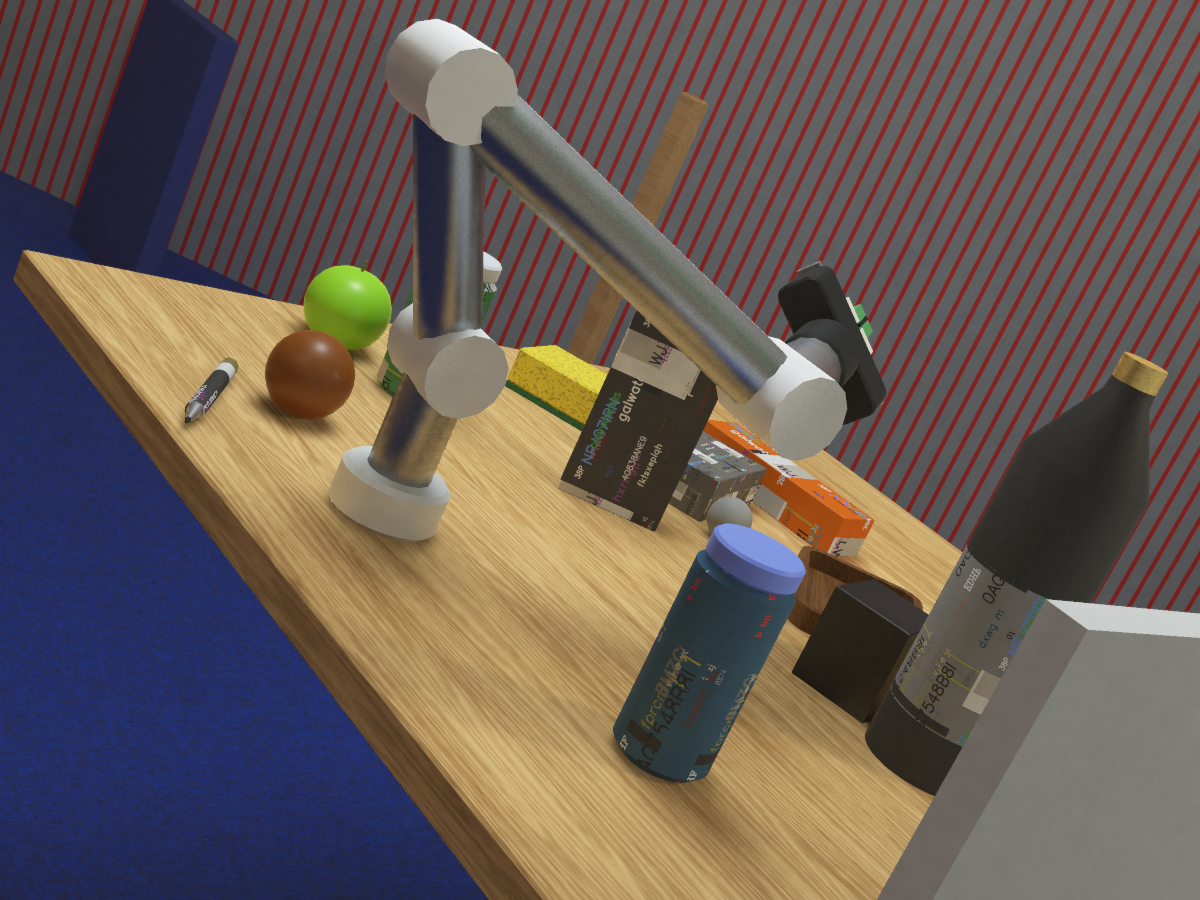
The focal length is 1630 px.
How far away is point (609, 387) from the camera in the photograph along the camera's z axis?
1301 millimetres

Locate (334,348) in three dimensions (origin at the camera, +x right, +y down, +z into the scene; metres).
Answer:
(-0.196, -0.075, 1.207)

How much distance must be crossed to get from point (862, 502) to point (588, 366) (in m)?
0.337

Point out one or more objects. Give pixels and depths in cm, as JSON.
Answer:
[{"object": "ball", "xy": [729, 513], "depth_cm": 136.0}, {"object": "jar", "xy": [708, 653], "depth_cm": 91.2}]

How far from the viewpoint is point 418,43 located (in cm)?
98.2

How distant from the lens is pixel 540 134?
0.994 m

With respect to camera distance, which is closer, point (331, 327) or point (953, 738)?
point (953, 738)

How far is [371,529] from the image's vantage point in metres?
1.087

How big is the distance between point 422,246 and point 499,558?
0.775 ft

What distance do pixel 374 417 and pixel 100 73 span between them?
2.934 metres

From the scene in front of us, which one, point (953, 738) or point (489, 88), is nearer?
point (489, 88)

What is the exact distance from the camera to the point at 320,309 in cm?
138.9

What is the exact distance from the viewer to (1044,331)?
372.9 centimetres

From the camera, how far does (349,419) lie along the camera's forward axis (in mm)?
1273

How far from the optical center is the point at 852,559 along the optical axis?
1.490 m

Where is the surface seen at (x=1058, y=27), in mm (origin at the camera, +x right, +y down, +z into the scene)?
(1000, -922, 3565)

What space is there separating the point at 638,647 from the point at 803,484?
439 millimetres

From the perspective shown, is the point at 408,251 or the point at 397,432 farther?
the point at 408,251
